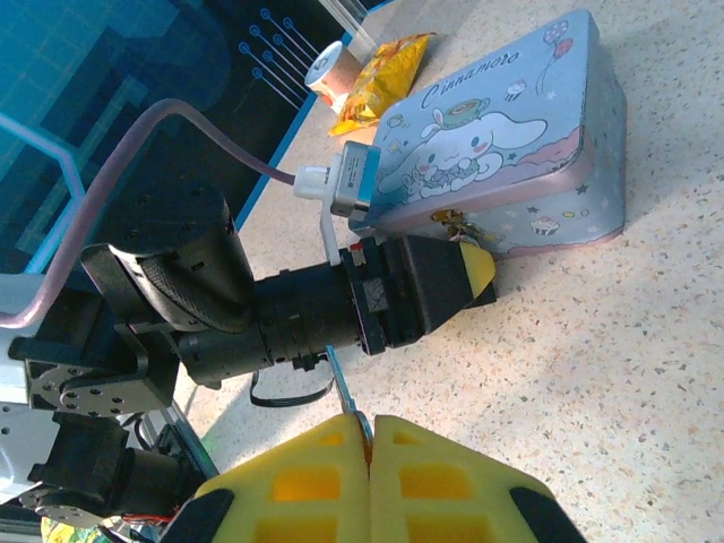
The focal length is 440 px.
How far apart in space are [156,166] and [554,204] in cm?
64.4

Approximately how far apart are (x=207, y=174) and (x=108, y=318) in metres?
0.564

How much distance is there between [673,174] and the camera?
258 mm

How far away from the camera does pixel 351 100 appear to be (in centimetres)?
55.3

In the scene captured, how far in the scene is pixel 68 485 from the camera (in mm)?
357

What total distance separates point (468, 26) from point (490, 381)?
0.428 meters

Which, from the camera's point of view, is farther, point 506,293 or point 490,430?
point 506,293

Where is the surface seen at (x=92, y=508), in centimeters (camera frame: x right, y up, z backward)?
(-23.1, -19.8, -37.3)

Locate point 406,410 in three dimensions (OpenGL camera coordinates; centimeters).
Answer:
(3.0, -9.5, -31.4)

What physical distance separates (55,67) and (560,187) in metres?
0.692

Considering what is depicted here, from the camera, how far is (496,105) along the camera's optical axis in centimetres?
28.1

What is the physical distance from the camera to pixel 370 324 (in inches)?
9.53

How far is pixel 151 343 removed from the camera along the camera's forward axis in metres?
0.235

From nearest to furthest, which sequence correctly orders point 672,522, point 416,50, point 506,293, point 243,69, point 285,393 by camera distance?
point 672,522 → point 506,293 → point 285,393 → point 416,50 → point 243,69

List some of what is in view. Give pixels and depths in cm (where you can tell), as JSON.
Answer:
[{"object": "key", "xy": [341, 390]}, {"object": "tin", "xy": [509, 136], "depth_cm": 26.0}]

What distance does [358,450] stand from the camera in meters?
0.075

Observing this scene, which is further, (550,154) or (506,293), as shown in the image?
(506,293)

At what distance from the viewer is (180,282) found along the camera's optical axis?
7.61 inches
